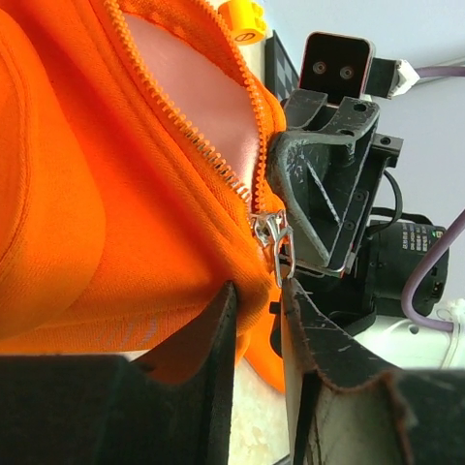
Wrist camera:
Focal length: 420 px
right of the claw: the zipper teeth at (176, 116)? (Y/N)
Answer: N
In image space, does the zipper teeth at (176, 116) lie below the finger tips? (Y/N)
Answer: N
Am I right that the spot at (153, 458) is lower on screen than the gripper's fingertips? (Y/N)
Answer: Y
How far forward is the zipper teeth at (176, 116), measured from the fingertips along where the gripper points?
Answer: About 2.7 centimetres
